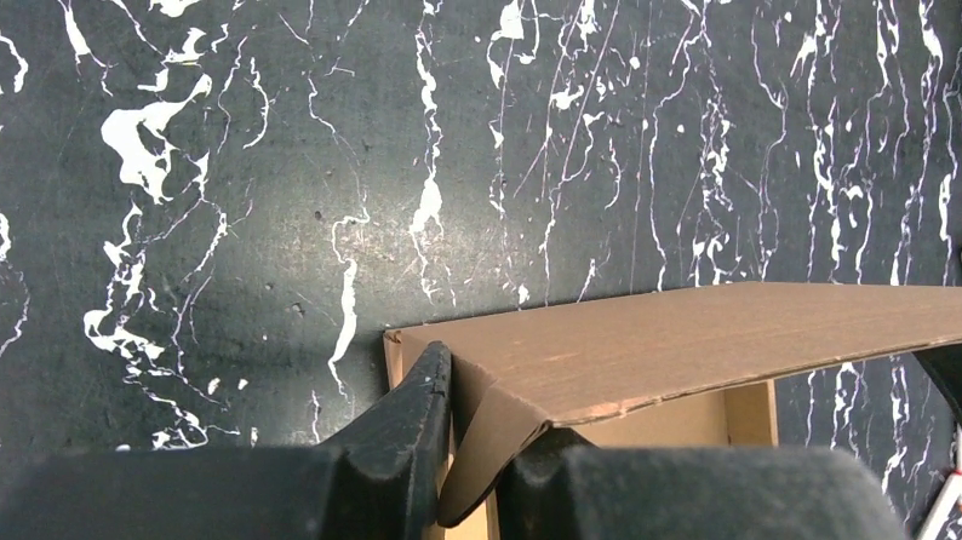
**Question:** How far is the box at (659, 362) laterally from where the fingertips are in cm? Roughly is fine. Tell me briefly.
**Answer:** Estimate: 4 centimeters to the right.

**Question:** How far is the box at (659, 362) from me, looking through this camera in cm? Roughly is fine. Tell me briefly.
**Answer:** Roughly 12 centimeters from the viewpoint.

